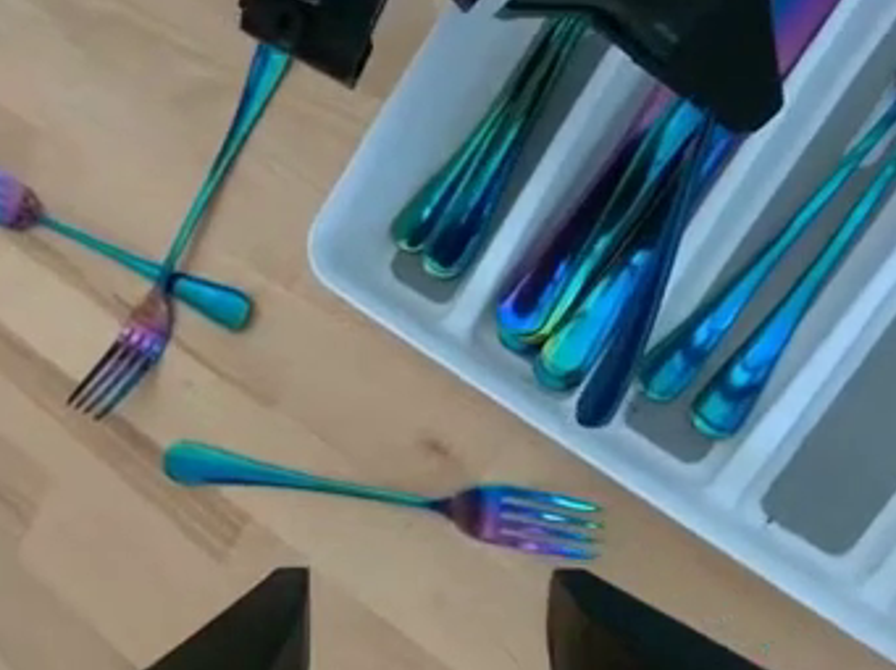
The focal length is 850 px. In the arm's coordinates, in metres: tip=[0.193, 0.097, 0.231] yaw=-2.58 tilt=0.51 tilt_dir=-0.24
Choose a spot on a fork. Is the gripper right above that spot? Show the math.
Fork: pixel (534, 521)
Spot straight below the gripper: (602, 494)
Offset right in the picture: about -0.026 m
Offset up in the picture: about -0.012 m
Picture right, in the arm's axes = (cos(yaw), sin(yaw)) = (cos(-2.58), sin(-2.58)) = (-0.846, -0.533)
Picture up, in the arm's axes = (-sin(yaw), cos(yaw)) = (0.533, -0.846)
Move = offset right * picture right + offset up * picture up = -0.026 * (-0.846, -0.533) + (-0.012) * (0.533, -0.846) = (0.016, 0.024) m
Goal = tip + move = (0.193, 0.097) + (0.016, 0.024) = (0.209, 0.121) m
Length of the move = sqrt(0.016^2 + 0.024^2) = 0.029 m
Lined up (within 0.02 m)? 0.029 >= 0.02, so no
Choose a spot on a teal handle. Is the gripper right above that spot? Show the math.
Teal handle: pixel (201, 466)
Spot straight below the gripper: (602, 494)
Offset right in the picture: about -0.181 m
Offset up in the picture: about 0.010 m
Picture right, in the arm's axes = (cos(yaw), sin(yaw)) = (cos(-2.58), sin(-2.58)) = (-0.846, -0.533)
Picture up, in the arm's axes = (-sin(yaw), cos(yaw)) = (0.533, -0.846)
Move = offset right * picture right + offset up * picture up = -0.181 * (-0.846, -0.533) + 0.010 * (0.533, -0.846) = (0.158, 0.088) m
Goal = tip + move = (0.193, 0.097) + (0.158, 0.088) = (0.351, 0.185) m
Length of the move = sqrt(0.158^2 + 0.088^2) = 0.181 m
Lined up (within 0.02 m)? 0.181 >= 0.02, so no
